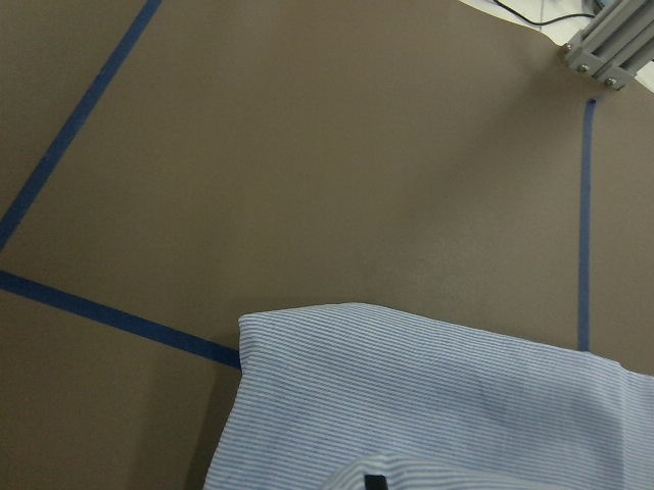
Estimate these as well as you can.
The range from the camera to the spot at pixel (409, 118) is 40 cm.
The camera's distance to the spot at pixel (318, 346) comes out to 29 cm.
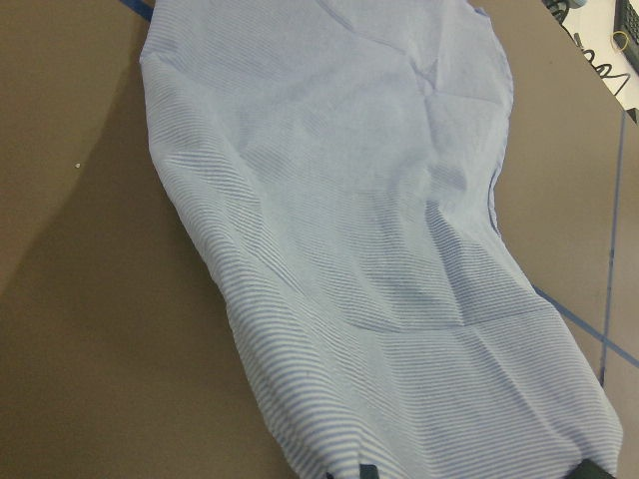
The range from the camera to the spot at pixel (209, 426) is 29 cm.
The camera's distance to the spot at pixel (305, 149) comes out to 34 cm.
